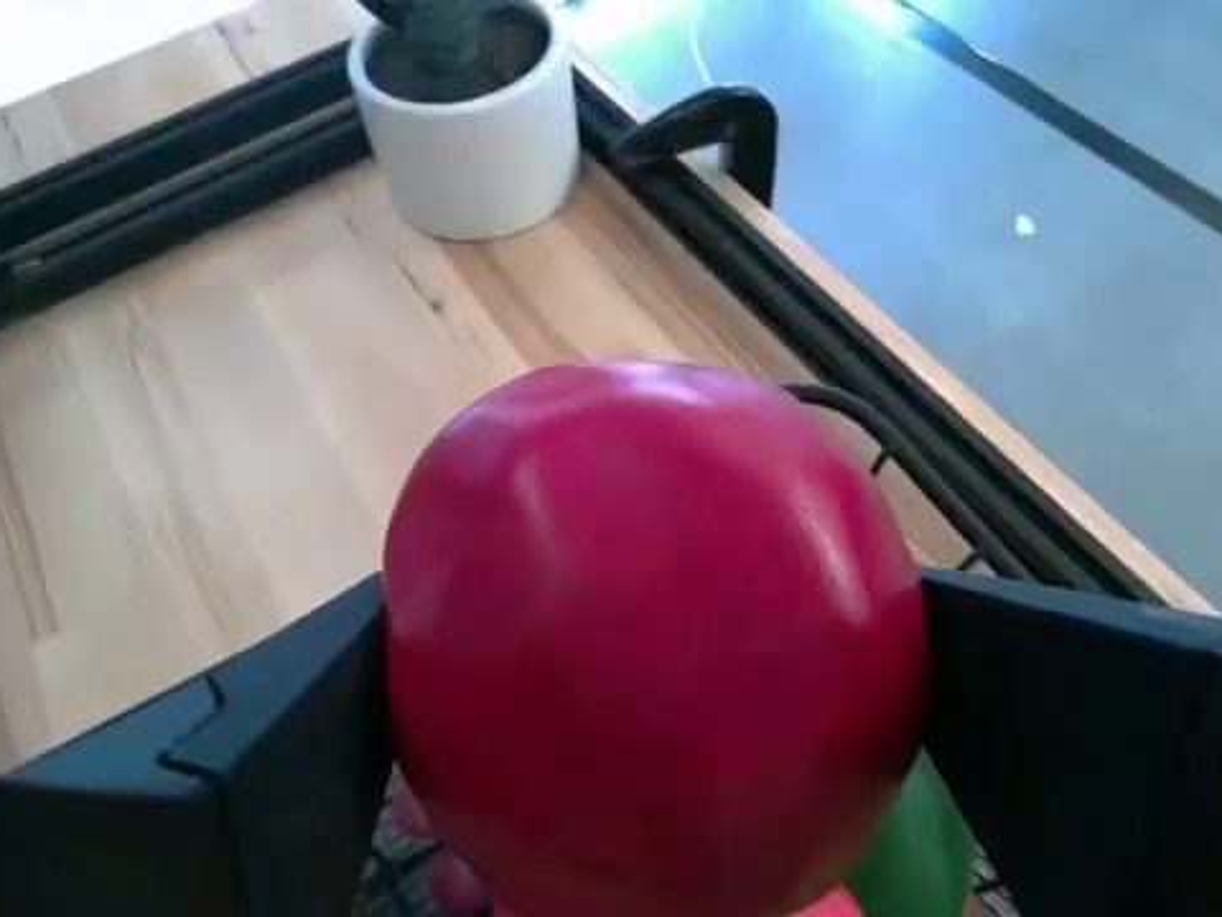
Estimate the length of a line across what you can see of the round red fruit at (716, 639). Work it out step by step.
Real size ≈ 5.6 cm
Edges: (388, 639), (925, 639)
Size in the image = 925 − 388 = 537 px
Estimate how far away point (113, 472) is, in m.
0.35
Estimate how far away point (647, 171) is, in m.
0.40
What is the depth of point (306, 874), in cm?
7.3
